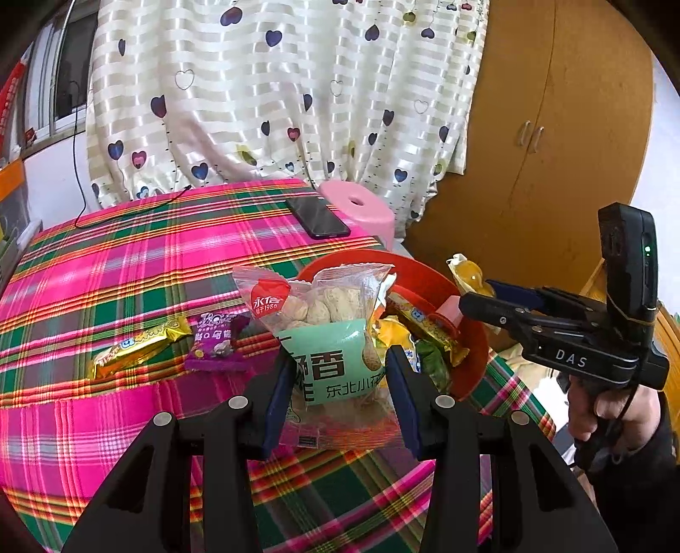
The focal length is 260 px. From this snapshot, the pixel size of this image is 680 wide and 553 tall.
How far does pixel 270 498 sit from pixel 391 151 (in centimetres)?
94.4

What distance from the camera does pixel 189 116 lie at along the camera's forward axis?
430mm

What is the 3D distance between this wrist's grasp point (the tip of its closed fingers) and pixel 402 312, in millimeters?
181

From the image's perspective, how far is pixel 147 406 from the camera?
0.17 m

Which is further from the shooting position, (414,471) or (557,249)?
(557,249)

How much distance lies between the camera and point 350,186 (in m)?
0.80

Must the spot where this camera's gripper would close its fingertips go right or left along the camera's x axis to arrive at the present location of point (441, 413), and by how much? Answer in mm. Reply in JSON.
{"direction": "right", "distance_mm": 32}

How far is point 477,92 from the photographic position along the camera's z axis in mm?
672

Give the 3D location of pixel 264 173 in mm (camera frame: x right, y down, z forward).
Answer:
(-196, -300, 638)

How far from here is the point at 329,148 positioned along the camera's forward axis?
0.74 metres

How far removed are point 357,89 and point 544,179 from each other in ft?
2.17

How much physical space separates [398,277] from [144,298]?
1.119 feet

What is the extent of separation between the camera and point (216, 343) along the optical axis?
0.21 meters

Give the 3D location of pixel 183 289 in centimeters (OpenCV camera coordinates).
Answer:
(-19.6, 0.5, 29.2)

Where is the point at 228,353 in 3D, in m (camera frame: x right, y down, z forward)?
(-0.097, 0.060, 0.212)

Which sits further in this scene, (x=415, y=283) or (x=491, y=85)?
(x=491, y=85)

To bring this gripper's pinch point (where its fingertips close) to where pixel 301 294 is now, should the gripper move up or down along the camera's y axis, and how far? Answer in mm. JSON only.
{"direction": "up", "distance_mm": 31}

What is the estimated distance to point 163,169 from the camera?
1.763 ft

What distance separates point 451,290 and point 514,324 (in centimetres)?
17.5

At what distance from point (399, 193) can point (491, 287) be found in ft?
2.59

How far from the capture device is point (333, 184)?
0.78 m

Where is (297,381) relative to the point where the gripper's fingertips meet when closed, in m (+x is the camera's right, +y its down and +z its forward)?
(-0.017, 0.006, -0.025)

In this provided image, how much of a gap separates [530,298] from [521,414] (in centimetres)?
16.2

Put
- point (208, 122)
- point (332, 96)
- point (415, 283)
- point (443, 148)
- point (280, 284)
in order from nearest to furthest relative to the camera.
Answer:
point (280, 284), point (415, 283), point (208, 122), point (332, 96), point (443, 148)

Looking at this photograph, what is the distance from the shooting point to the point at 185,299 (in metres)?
0.28

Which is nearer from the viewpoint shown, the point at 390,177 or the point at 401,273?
the point at 401,273

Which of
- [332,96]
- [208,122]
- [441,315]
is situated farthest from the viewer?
[332,96]
